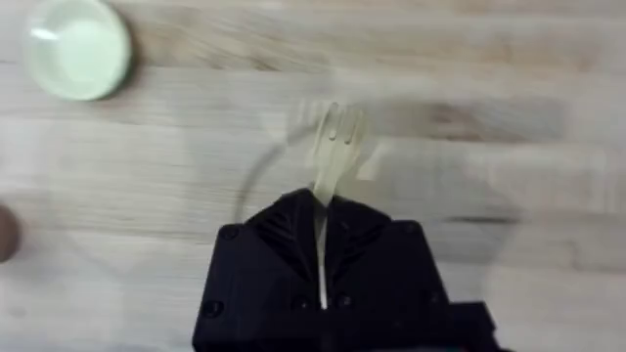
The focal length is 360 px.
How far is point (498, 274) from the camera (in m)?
0.27
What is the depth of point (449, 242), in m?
0.27
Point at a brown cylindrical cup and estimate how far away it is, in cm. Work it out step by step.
Pixel: (10, 224)
Edges: (10, 210), (10, 258)
Apparent size = 258 - 210 = 48 px
Physical size ≈ 4.0 cm
Distance = focal length * physical size / apparent size = 360 * 4.0 / 48 = 30.0 cm
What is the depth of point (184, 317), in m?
0.29
